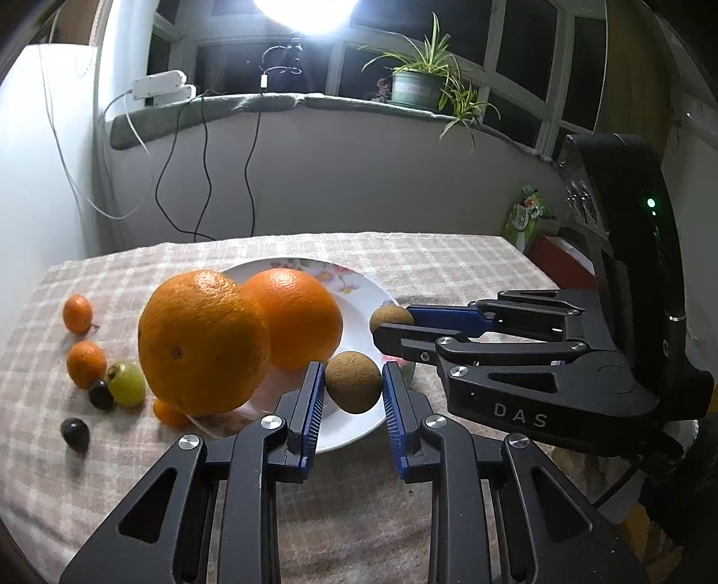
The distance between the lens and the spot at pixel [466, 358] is 10.6 centimeters.
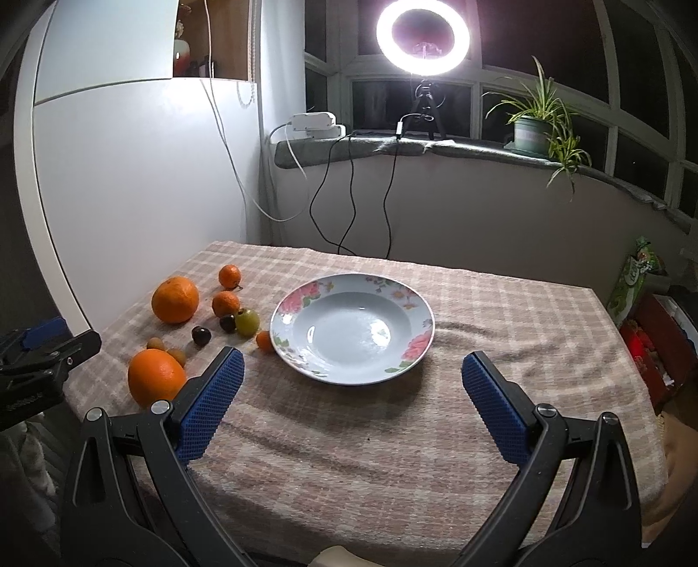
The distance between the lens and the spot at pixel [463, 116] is 111.5 centimeters.
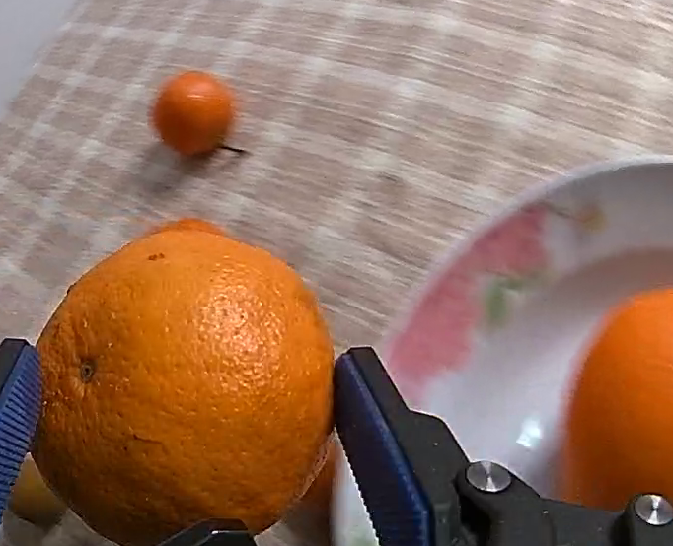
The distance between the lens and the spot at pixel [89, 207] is 27.5 centimeters.
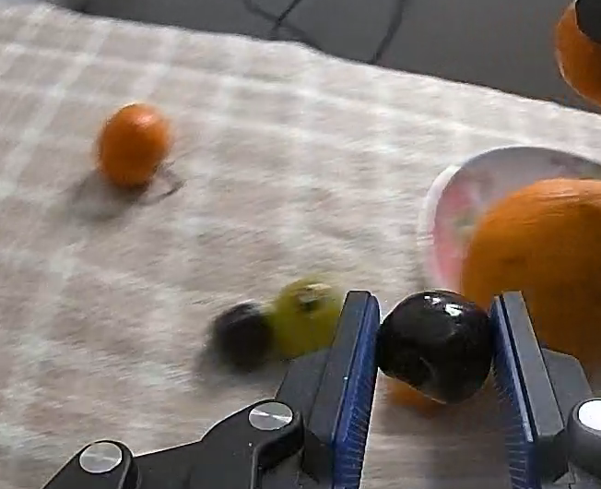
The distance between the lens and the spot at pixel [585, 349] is 15.7 centimeters.
